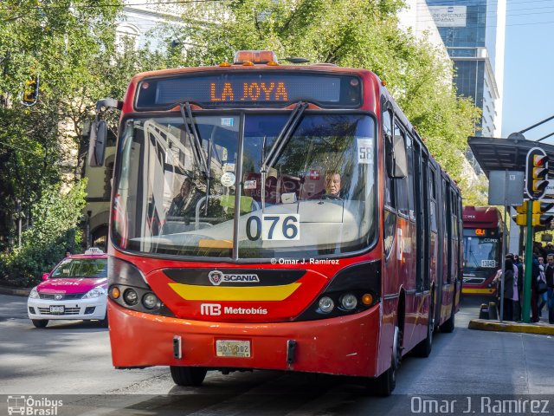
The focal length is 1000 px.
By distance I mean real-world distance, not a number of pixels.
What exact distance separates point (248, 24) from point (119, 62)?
26.4 ft

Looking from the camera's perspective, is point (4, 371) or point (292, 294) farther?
point (4, 371)

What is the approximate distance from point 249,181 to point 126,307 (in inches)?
61.5

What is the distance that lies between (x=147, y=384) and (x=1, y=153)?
27015 millimetres

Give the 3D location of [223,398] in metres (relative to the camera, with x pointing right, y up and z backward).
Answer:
(-0.52, -1.87, -9.85)

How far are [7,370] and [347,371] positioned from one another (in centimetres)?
547

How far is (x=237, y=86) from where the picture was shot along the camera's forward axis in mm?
9281

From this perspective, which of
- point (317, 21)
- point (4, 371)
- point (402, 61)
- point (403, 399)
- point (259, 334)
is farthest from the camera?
point (402, 61)

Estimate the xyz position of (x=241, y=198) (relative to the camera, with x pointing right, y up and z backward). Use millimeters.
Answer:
(-311, 88, -8859)

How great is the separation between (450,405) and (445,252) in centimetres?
870

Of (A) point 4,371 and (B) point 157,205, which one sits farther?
(A) point 4,371

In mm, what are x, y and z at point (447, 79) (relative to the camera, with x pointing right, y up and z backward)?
(8266, 6247, -48562)

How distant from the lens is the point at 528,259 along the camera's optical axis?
21.4 metres

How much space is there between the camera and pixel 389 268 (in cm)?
930

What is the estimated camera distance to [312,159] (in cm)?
891

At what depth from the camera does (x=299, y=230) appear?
343 inches

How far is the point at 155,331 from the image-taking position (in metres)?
8.70

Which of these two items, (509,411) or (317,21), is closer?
(509,411)

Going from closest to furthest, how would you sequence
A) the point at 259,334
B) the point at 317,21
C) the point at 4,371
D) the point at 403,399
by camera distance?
the point at 259,334
the point at 403,399
the point at 4,371
the point at 317,21

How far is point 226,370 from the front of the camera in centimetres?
950

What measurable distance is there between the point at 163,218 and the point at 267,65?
1.82m

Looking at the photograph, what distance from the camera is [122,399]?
9781mm

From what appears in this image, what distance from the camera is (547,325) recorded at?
833 inches
